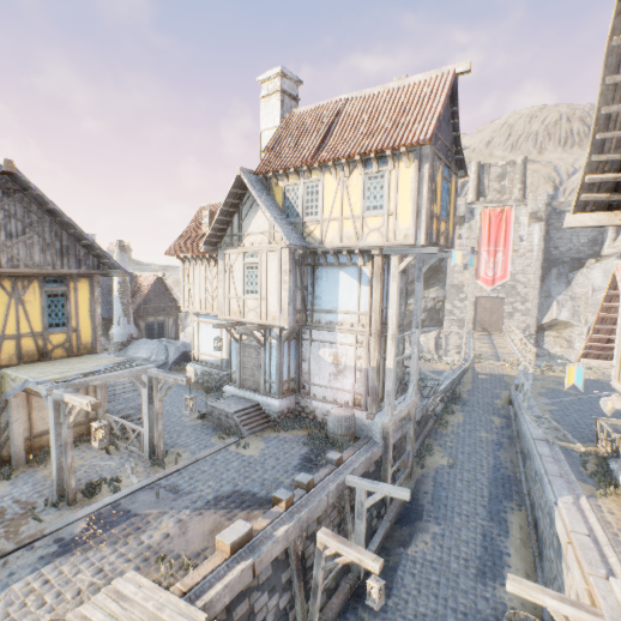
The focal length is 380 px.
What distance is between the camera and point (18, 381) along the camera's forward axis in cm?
1001

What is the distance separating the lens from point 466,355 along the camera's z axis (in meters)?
30.3

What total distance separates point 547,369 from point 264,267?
21.3 meters

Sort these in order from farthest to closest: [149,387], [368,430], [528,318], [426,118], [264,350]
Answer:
[528,318], [264,350], [368,430], [426,118], [149,387]

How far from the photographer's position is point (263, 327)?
15.3m

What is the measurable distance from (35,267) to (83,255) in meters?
1.56

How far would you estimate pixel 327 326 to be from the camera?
14.9 metres

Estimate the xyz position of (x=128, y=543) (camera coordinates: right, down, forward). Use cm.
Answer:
(-402, 514, 806)

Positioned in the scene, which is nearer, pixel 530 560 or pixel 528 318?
pixel 530 560

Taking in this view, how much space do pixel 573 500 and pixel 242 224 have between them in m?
14.2

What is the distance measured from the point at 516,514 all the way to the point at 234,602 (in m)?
11.3

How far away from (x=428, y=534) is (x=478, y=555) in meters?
1.59

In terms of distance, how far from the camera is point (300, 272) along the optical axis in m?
14.9

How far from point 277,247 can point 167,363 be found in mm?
13070

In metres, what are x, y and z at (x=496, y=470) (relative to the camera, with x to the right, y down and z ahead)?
(7.84, 6.79, 16.69)

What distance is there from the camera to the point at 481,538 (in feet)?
43.5

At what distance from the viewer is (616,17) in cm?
577

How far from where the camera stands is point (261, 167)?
49.6 ft

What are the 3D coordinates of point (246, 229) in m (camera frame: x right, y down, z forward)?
(-2.71, -3.36, 15.89)

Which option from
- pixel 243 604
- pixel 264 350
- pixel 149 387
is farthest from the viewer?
pixel 264 350

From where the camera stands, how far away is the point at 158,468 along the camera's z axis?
11.3 m

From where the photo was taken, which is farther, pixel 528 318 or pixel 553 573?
pixel 528 318

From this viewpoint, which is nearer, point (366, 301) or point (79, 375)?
point (79, 375)
